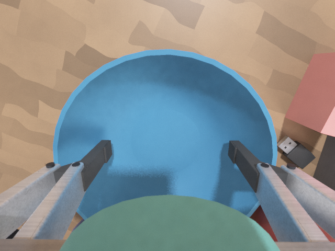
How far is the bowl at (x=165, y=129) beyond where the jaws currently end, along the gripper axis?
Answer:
Close to 1.8 cm.
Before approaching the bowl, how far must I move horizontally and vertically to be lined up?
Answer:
0.4 cm to the left and 0.9 cm up.
